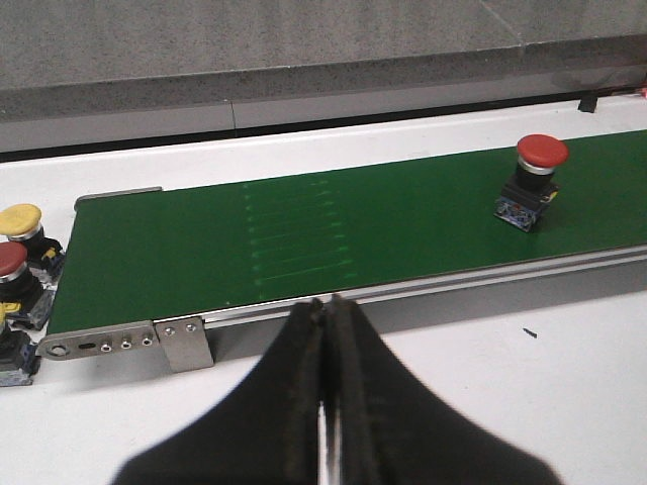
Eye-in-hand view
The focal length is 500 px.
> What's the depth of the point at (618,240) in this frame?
The camera is 17 inches from the point at (618,240).
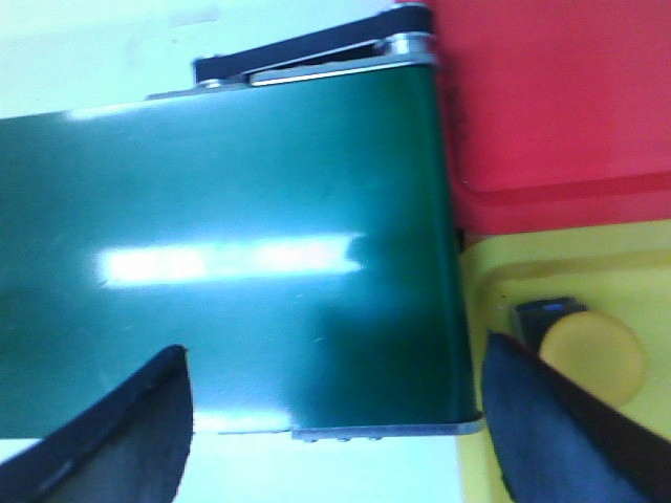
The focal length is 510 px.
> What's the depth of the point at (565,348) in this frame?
The camera is 8 inches from the point at (565,348).
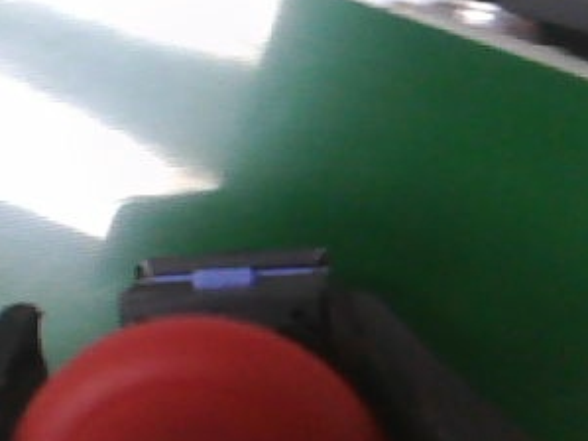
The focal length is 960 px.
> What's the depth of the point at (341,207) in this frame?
The camera is 8 inches from the point at (341,207).
